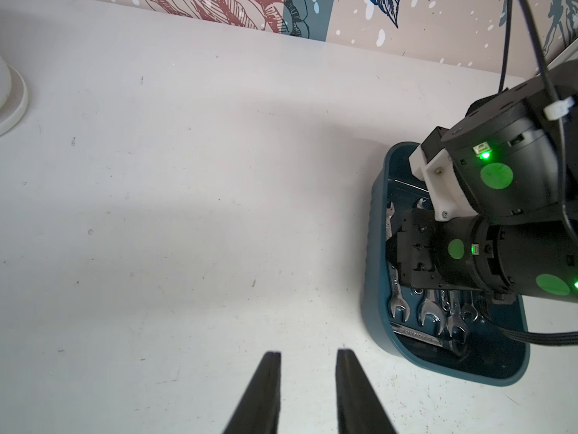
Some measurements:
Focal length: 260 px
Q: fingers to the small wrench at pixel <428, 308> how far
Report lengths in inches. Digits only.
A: 10.1
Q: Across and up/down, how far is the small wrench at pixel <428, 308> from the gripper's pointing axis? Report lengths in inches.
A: right by 5.5, down by 5.7
